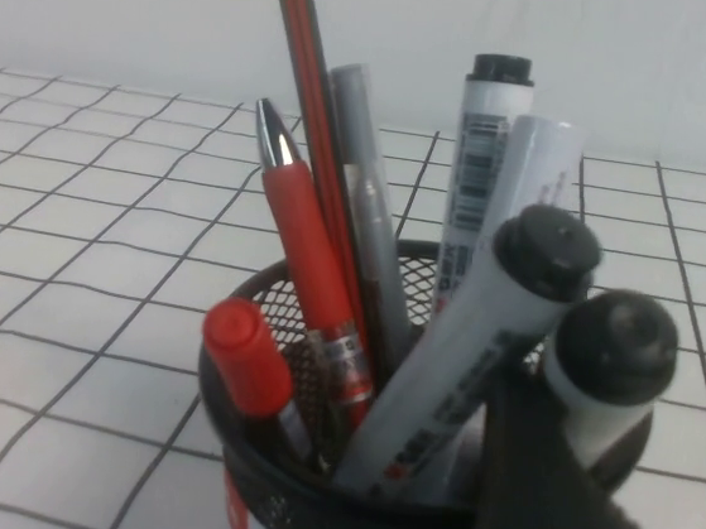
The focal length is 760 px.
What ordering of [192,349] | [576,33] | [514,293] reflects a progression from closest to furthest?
[514,293], [192,349], [576,33]

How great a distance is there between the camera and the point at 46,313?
0.34m

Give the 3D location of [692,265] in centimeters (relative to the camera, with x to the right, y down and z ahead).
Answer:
(17.8, 0.1, 40.6)

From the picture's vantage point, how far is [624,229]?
439 millimetres

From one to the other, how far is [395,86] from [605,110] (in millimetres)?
140

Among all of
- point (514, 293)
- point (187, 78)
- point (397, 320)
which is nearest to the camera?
point (514, 293)

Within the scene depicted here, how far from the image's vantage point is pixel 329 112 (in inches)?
6.90

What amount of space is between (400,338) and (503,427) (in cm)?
10.1

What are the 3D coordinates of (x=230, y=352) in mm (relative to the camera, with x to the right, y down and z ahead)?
(-18, 13, 114)

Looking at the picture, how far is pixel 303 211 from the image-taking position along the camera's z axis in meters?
0.18

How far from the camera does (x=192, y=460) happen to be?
0.878 feet

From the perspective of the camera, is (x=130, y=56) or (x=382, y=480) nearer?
(x=382, y=480)

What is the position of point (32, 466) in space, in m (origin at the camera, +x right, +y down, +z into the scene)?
(-0.110, 0.070, 0.262)

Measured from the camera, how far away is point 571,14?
484 mm

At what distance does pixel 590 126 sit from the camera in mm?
517

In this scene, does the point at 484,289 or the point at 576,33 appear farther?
the point at 576,33

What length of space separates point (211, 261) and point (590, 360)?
0.30m

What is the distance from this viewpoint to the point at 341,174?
180 millimetres

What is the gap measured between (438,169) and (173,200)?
17.2 centimetres

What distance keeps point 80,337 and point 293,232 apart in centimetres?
18.4

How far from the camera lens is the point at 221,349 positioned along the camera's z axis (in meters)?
0.11

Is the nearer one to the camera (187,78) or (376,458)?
(376,458)

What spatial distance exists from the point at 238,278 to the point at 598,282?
0.590 ft
